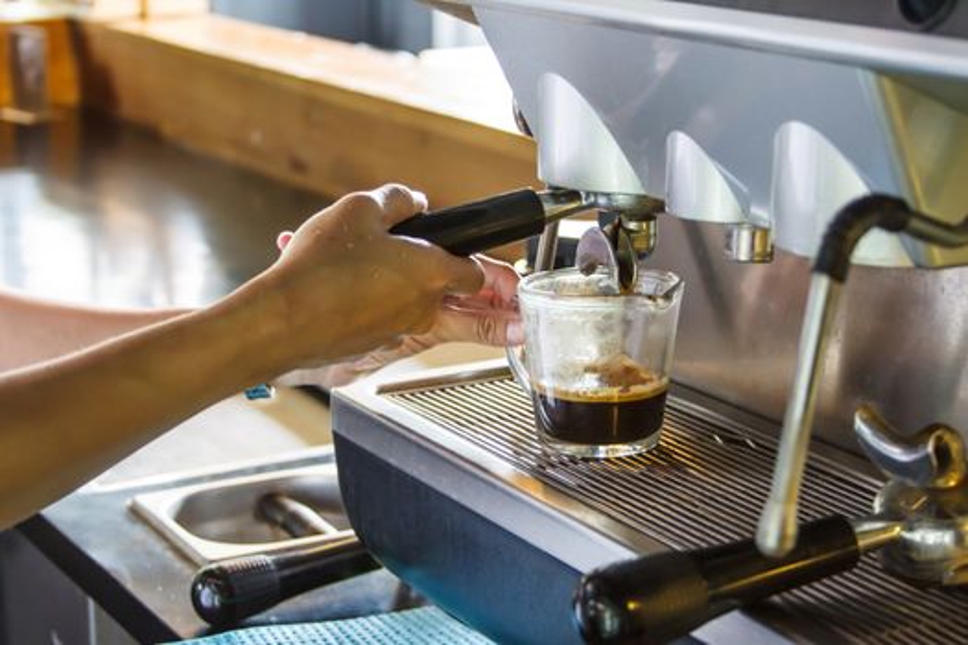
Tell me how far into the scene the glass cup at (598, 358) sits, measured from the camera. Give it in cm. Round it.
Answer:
128
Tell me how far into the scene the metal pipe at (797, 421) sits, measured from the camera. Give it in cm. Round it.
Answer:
109
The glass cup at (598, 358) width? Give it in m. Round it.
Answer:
0.08
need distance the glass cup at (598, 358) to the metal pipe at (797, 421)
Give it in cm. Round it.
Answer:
21
